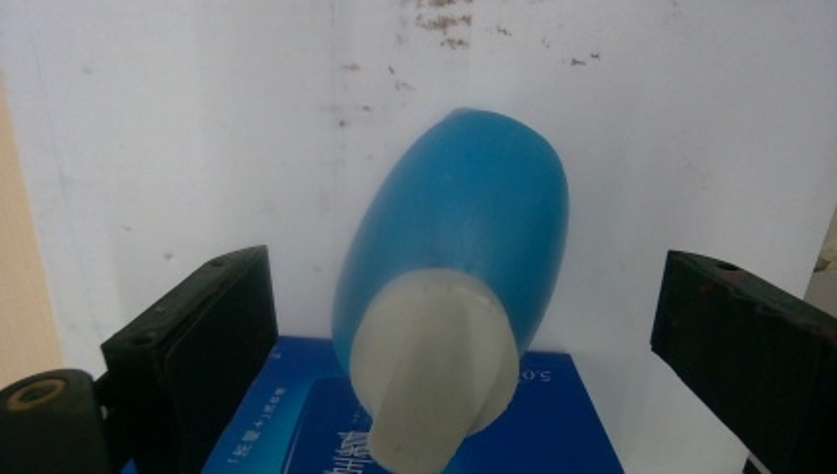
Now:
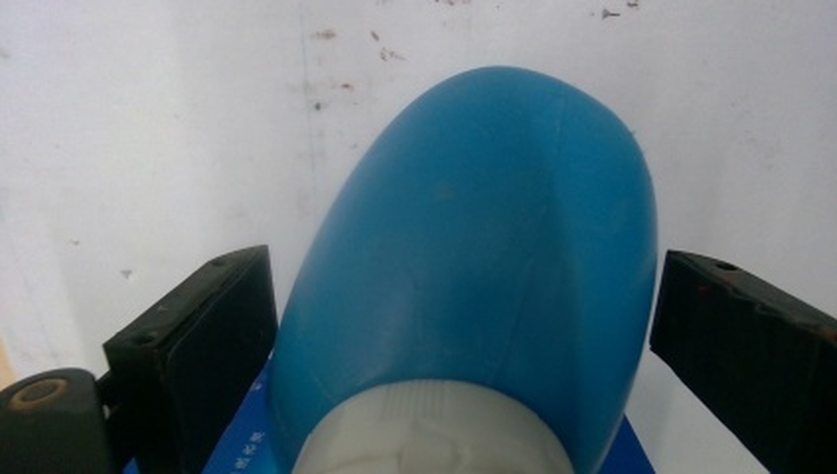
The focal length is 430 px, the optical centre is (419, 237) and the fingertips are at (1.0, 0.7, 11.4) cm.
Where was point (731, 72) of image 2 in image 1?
[672, 111]
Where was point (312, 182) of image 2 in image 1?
[333, 185]
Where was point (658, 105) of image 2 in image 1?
[616, 135]
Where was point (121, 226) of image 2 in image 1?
[168, 215]
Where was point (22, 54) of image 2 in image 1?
[104, 71]
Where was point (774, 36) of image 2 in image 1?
[705, 85]
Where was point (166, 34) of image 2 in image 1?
[222, 60]
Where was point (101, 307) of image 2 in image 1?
[143, 285]
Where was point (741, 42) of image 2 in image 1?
[679, 88]
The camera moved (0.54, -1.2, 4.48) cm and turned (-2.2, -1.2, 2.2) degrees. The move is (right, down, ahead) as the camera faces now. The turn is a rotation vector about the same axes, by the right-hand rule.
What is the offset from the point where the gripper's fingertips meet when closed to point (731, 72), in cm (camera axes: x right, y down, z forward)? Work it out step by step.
In image 1: (672, 111)
Lens distortion: small
Corrected for the turn = (672, 111) rotated by (2.2, 1.2, -2.2) degrees = (682, 81)
Disparity in x = 682 - 731 = -49 px
Pixels from centre = 682 - 419 = 263 px
Depth = (focal length · move right - pixels from centre · move ahead) / disparity = (430 · 0.54 - 263 · 4.48) / (-49) = (232.2 - 1178.24) / (-49) = -946.04 / (-49) = 19.3 cm
Right of the camera ≈ 14.2 cm
Down from the camera ≈ -7.5 cm
From the fingertips = (right, down, depth) - fingertips = (14.2, -7.5, 19.3) - (1.0, 0.7, 11.4) = (13.2, -8.2, 7.9) cm
Between the fingers? no
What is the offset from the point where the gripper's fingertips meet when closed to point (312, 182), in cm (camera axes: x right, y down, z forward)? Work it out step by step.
In image 1: (333, 185)
Lens distortion: small
Corrected for the turn = (333, 185) rotated by (2.2, 1.2, -2.2) degrees = (340, 172)
Disparity in x = 340 - 312 = 28 px
Pixels from centre = 340 - 419 = -79 px
Depth = (focal length · move right - pixels from centre · move ahead) / disparity = (430 · 0.54 - (-79) · 4.48) / 28 = (232.2 - (-353.92)) / 28 = 586.12 / 28 = 20.9 cm
Right of the camera = (x - centre x) · depth / focal length = (312 - 419) · 20.9 / 430 = -5.2 cm
Down from the camera = (y - centre y) · depth / focal length = (182 - 237) · 20.9 / 430 = -2.7 cm
From the fingertips = (right, down, depth) - fingertips = (-5.2, -2.7, 20.9) - (1.0, 0.7, 11.4) = (-6.2, -3.4, 9.5) cm
Between the fingers? no
